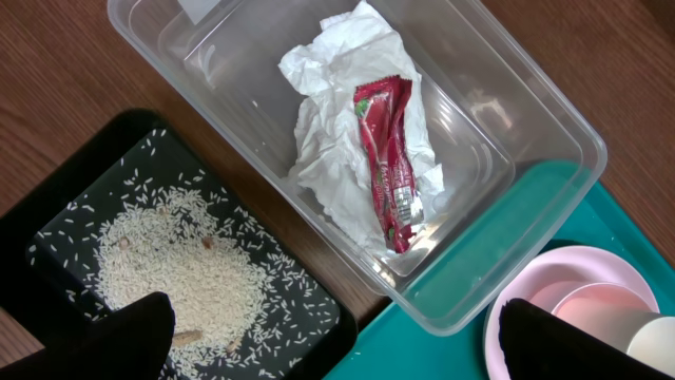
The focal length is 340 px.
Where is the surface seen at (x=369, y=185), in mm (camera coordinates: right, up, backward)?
(25, 5, -276)

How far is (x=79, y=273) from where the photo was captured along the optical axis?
11.84 inches

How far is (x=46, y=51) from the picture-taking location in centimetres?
30.1

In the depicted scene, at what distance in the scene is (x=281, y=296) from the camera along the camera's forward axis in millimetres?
320

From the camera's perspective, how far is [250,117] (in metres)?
0.318

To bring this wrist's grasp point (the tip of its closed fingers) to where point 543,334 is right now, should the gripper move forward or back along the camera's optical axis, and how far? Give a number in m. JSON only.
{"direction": "back", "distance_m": 0.019}

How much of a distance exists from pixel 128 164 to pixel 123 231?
0.061 m

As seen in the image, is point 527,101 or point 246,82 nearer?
point 527,101

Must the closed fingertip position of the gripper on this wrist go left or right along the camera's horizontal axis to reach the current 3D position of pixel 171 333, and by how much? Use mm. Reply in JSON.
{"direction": "left", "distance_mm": 47}

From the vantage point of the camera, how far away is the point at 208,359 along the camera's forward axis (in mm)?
313

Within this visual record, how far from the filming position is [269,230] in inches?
12.60

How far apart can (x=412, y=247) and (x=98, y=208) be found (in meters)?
0.289

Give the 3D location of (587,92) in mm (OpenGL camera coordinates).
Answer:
(266, 106, -362)

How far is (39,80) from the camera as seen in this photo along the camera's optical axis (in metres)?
0.300

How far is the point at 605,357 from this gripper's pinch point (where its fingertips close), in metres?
0.060

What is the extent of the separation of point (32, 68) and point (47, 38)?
0.030 m

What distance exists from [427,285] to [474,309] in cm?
9.9

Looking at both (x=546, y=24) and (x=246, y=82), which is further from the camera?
(x=546, y=24)

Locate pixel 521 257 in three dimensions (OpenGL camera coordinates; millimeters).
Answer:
(128, -46, -239)

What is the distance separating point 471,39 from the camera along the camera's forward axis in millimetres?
261

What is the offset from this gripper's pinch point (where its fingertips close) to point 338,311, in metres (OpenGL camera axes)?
(0.000, -0.081, -0.232)

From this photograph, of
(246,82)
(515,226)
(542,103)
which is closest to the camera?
(542,103)

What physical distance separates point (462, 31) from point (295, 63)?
13.9cm

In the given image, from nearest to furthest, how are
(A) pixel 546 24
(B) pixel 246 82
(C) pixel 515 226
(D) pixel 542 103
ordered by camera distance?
(D) pixel 542 103 < (C) pixel 515 226 < (B) pixel 246 82 < (A) pixel 546 24

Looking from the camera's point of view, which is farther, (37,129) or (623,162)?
(623,162)

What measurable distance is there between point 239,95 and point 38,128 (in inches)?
6.98

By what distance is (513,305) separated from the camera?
0.091 m
